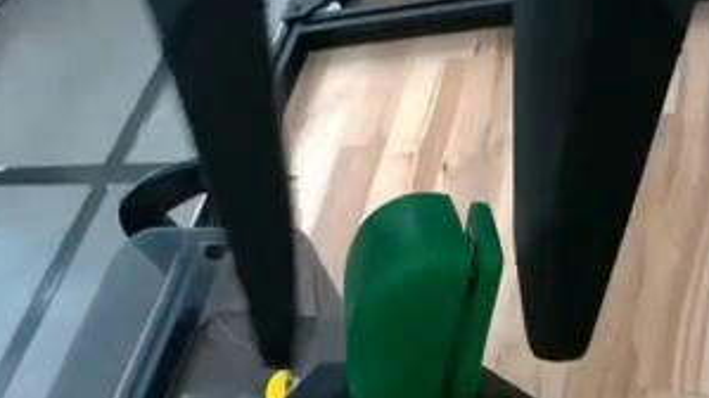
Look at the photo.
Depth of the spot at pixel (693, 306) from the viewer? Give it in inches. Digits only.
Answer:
14.6
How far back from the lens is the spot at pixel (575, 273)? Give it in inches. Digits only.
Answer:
3.4
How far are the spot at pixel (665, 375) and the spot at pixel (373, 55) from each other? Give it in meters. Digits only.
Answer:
0.326
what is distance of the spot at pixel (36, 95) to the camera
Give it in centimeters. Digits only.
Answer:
259.8
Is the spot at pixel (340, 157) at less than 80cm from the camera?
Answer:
Yes
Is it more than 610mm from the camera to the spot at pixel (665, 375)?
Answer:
No
